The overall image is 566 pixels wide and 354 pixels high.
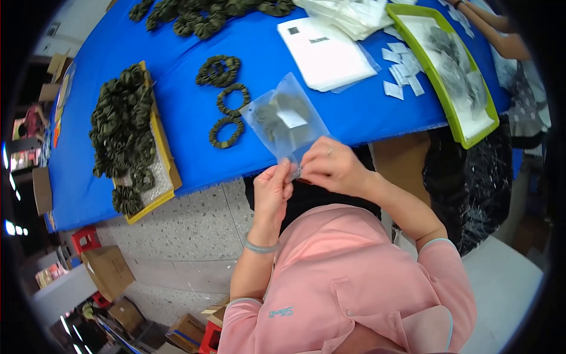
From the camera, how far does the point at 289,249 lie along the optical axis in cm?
35.1

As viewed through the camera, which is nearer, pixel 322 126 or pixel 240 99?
pixel 322 126

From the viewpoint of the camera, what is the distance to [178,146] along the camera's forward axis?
1.187 feet

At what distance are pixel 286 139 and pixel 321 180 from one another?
0.280ft

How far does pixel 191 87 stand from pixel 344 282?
1.570 ft

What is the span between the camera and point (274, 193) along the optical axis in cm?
29.5

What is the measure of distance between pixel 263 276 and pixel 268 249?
0.203 feet

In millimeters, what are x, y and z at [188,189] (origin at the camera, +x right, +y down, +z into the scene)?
(-218, 23, 382)

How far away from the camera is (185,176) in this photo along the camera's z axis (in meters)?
0.370

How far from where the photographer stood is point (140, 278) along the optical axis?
1566mm

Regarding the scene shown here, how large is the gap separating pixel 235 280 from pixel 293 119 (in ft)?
1.066

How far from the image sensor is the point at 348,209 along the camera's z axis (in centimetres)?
37.4

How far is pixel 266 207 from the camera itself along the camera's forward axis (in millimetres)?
294

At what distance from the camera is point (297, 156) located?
0.315 m

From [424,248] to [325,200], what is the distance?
0.384 metres

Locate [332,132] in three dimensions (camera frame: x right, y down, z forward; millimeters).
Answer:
(97, -89, 328)

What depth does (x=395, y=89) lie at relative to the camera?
0.976ft

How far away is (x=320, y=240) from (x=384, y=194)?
0.143 metres

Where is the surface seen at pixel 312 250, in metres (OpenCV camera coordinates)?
(0.058, 0.132, 0.314)
